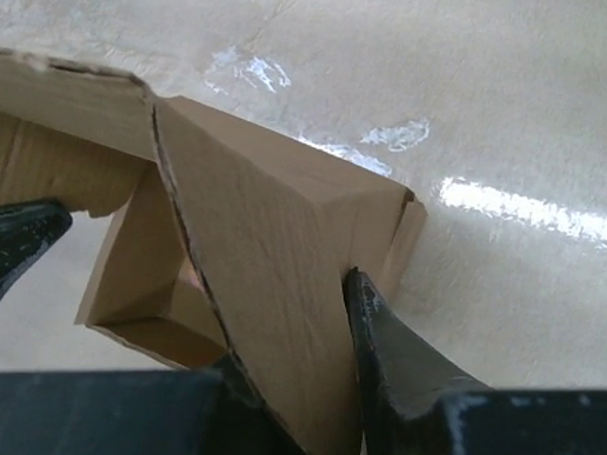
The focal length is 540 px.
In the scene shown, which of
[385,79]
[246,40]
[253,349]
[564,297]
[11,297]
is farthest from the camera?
[11,297]

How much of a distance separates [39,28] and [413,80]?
216 mm

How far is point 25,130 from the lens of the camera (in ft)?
0.540

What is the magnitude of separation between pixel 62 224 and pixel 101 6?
0.566 feet

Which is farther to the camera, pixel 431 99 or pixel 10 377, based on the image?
pixel 431 99

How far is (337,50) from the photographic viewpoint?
10.47 inches

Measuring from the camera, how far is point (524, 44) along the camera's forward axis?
24.1 centimetres

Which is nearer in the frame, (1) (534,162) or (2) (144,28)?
(1) (534,162)

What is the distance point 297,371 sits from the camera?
8.4cm

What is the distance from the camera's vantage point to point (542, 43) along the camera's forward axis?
23.8 centimetres

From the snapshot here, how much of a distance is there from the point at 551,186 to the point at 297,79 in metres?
0.132

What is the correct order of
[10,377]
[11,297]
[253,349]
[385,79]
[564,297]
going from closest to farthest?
[10,377] < [253,349] < [564,297] < [385,79] < [11,297]

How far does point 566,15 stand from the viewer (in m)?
0.236

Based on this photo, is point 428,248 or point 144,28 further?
point 144,28

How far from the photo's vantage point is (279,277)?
0.086 meters

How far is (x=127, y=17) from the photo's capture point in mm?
300

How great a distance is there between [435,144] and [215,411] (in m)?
0.227

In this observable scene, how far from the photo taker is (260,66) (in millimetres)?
277

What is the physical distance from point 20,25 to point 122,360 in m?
0.201

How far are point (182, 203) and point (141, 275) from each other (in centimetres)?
19.0

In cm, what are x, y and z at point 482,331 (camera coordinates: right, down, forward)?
(8.2, 4.8, 24.3)

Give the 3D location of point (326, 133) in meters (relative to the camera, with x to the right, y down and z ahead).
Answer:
(0.011, -0.046, 0.266)

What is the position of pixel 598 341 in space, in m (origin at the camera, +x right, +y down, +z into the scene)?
(0.129, 0.050, 0.229)
